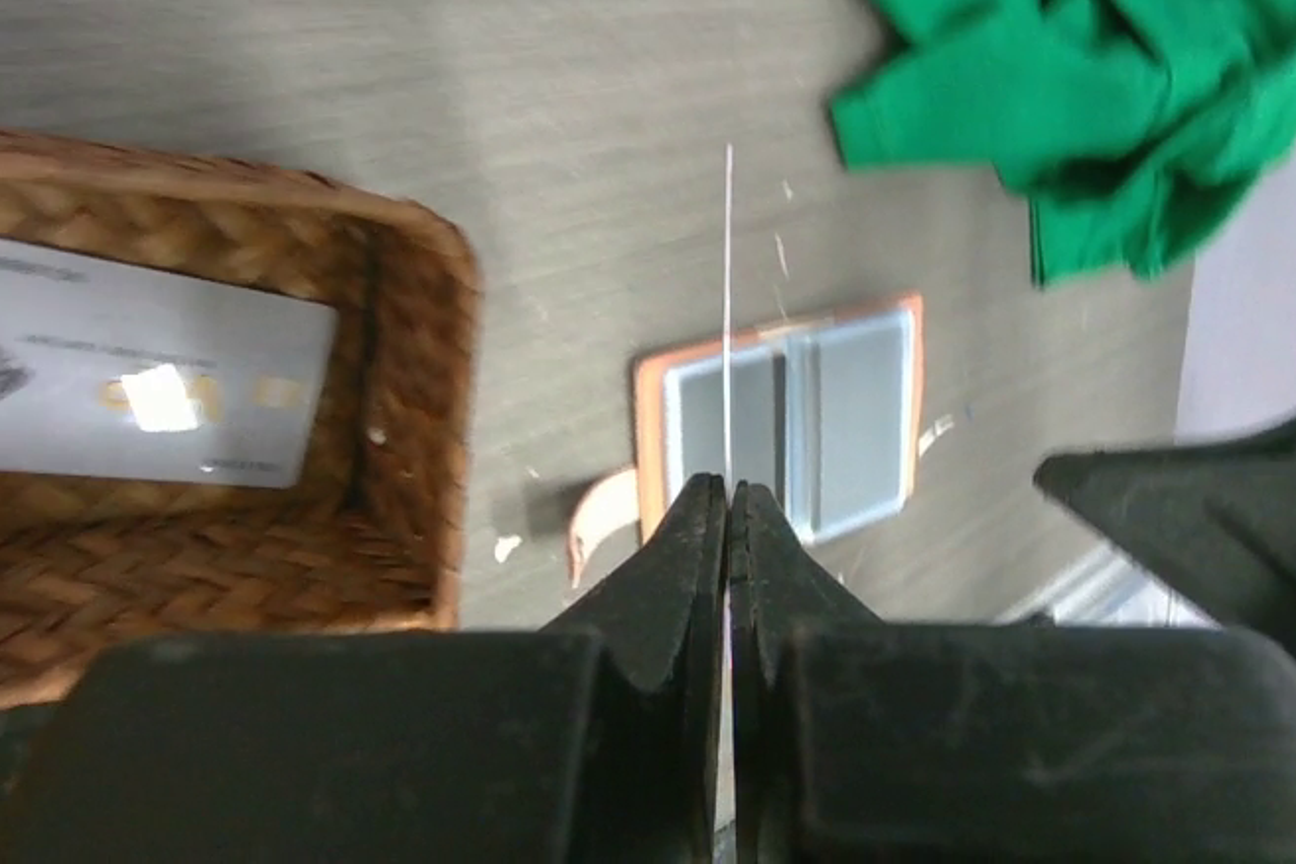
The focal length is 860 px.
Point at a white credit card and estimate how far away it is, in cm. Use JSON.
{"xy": [89, 365], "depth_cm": 20.4}
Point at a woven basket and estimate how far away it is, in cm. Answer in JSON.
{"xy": [60, 567], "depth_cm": 19.0}
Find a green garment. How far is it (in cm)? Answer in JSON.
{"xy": [1105, 70], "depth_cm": 35.8}
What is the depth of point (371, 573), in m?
0.213
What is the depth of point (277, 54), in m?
0.215
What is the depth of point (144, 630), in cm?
17.4
